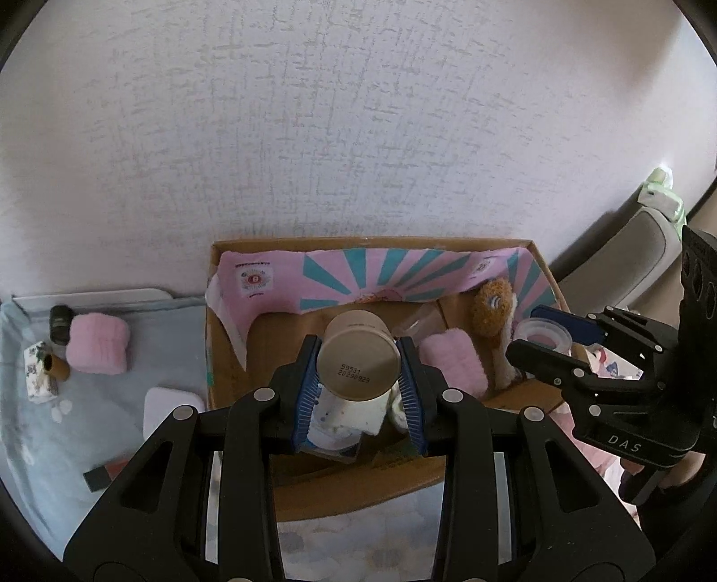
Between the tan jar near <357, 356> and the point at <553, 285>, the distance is 26.4 cm.
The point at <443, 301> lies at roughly 29.8 cm from the camera.
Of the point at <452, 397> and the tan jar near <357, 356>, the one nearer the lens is the point at <452, 397>.
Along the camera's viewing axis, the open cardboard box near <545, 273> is 25.7 cm out.
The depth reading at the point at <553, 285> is 24.9 cm.
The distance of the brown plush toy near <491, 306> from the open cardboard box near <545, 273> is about 7.8 cm.
